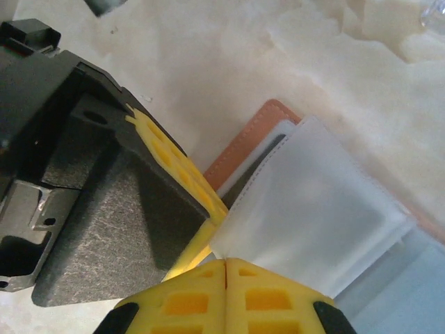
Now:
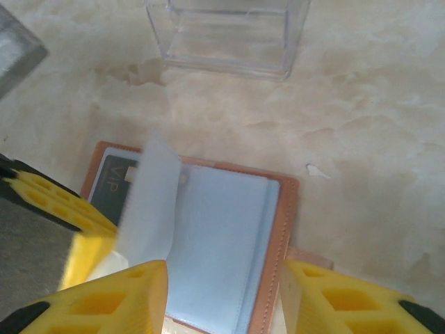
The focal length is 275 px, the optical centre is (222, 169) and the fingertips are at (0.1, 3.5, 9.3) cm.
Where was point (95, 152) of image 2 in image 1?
[256, 118]
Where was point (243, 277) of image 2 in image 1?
out of view
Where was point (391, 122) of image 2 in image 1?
out of view
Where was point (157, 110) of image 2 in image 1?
[375, 100]
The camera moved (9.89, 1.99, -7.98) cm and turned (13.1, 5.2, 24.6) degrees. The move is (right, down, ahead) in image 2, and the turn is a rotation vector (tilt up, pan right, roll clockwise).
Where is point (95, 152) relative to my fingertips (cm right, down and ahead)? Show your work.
Match in image 1: (256, 118)
Lens distortion: small
Without the rotation = (256, 118) rotated by (-13.1, -5.2, -24.6) degrees = (221, 176)
Shift in x = 221 - 95 = 126 px
Pixels from centre = 221 - 222 = -1 px
Depth = (focal length * move right - pixels from centre * move ahead) / shift = (275 * 9.89 - (-1) * (-7.98)) / 126 = (2719.75 - 7.98) / 126 = 2711.77 / 126 = 21.5 cm
Right of the camera = (x - centre x) * depth / focal length = (95 - 222) * 21.5 / 275 = -9.9 cm
Down from the camera = (y - centre y) * depth / focal length = (152 - 169) * 21.5 / 275 = -1.3 cm
From the fingertips = (right, down, depth) - fingertips = (-9.9, -1.3, 21.5) - (0.1, 3.5, 9.3) = (-10.0, -4.8, 12.2) cm
Between the fingers? no
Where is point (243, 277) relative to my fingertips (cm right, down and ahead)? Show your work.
Match in image 1: out of view, so can't triangulate
Depth ~ 16.0 cm
Right of the camera = (x - centre x) * depth / focal length = (243 - 222) * 16.0 / 275 = 1.2 cm
Down from the camera = (y - centre y) * depth / focal length = (277 - 169) * 16.0 / 275 = 6.3 cm
From the fingertips = (right, down, depth) - fingertips = (1.2, 6.3, 16.0) - (0.1, 3.5, 9.3) = (1.1, 2.8, 6.7) cm
Between the fingers? no
